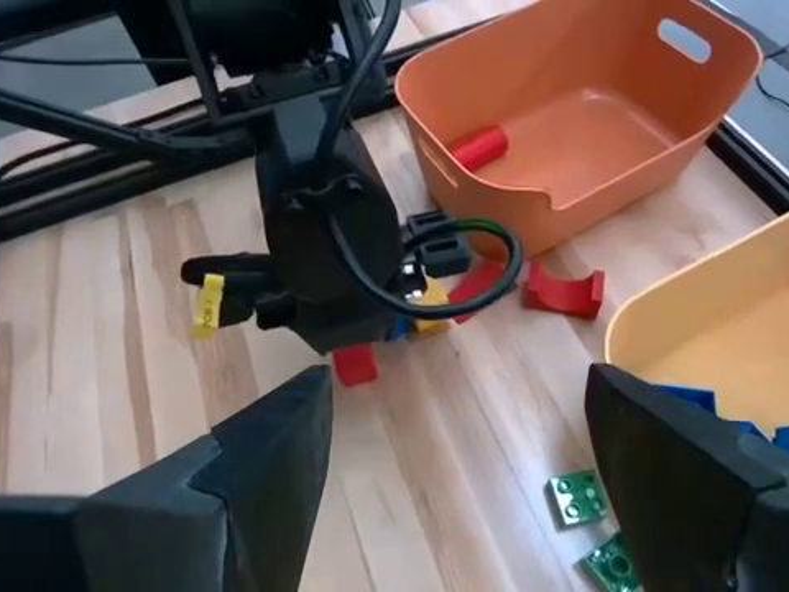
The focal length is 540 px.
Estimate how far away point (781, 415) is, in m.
0.391
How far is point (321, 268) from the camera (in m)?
0.256
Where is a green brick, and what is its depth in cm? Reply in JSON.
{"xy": [574, 487], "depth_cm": 36.9}
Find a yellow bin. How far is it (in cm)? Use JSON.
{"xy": [783, 326], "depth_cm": 42.6}
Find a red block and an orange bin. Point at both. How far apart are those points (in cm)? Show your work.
Red block: pixel (571, 296), depth ≈ 45.3 cm
Orange bin: pixel (607, 79), depth ≈ 55.2 cm
Difference across the image ≈ 23.7 cm
Depth difference = 55.2 - 45.3 = 9.9 cm
Distance = sqrt(difference across the image^2 + depth difference^2) = sqrt(23.7^2 + 9.9^2) = 25.7 cm
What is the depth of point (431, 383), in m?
0.437
